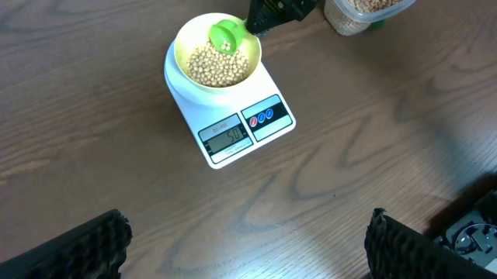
what's the side-to-side gap from the fingers to the pale yellow bowl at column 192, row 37
Answer:
8.5 centimeters left
In the photo, does the white scale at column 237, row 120 appear to the left of the hand?
Answer:
Yep
Teleop check: in the wrist view, should I jog up or down to line up with the pale yellow bowl, and how far?
Answer:
4.5 centimeters up
